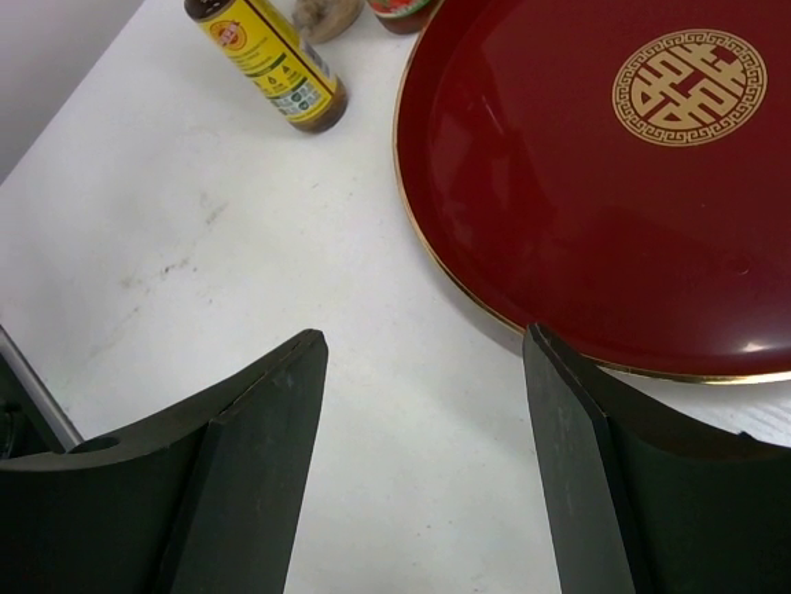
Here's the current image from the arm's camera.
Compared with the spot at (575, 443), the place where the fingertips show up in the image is higher.
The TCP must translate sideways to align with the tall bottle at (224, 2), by 11 cm to the left.
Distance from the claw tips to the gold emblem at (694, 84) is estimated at 21 cm.
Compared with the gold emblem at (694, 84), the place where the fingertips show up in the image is lower.
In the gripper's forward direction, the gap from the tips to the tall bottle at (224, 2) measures 20 cm.
